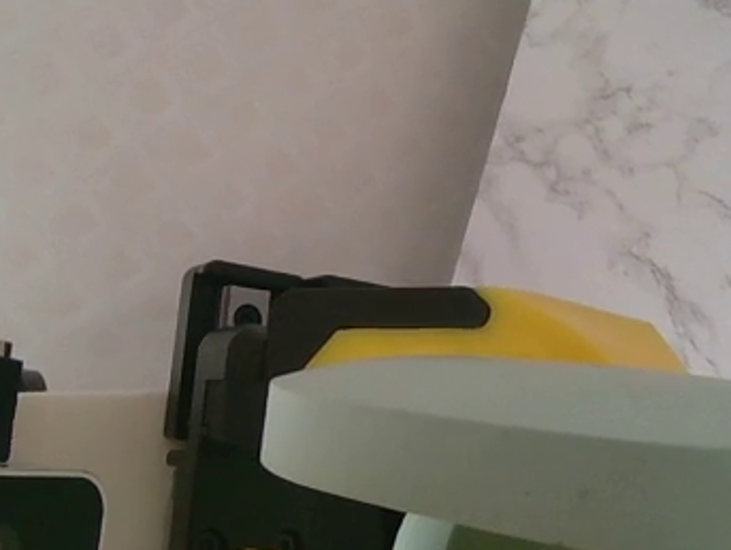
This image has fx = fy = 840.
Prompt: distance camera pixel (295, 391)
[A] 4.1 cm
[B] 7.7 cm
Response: [B] 7.7 cm

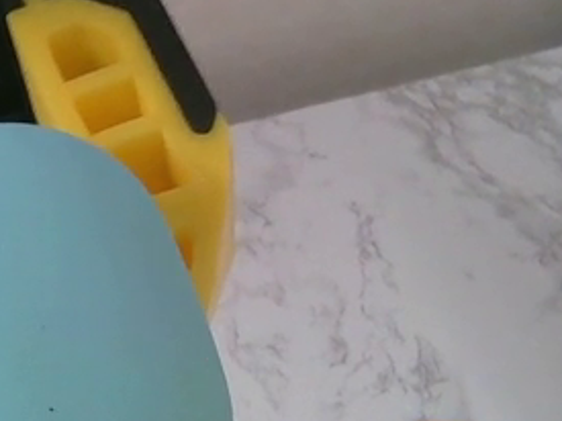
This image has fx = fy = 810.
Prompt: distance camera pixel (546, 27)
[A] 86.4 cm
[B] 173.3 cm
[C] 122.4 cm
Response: [A] 86.4 cm

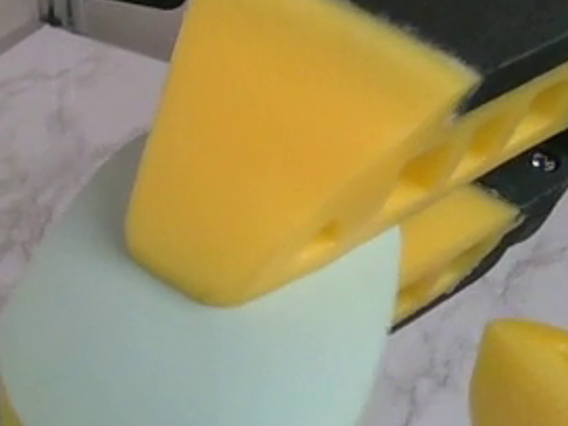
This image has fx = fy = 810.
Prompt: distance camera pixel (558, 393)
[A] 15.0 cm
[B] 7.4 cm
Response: [B] 7.4 cm

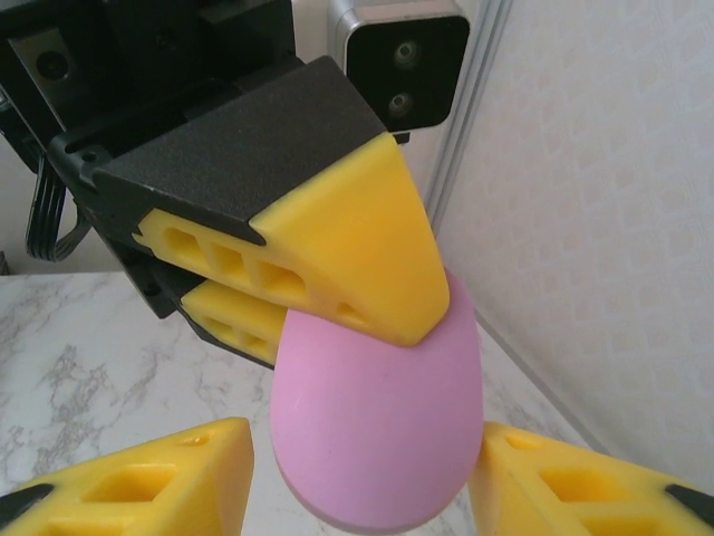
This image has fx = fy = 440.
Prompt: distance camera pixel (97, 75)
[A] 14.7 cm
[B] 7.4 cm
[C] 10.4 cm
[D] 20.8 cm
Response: [C] 10.4 cm

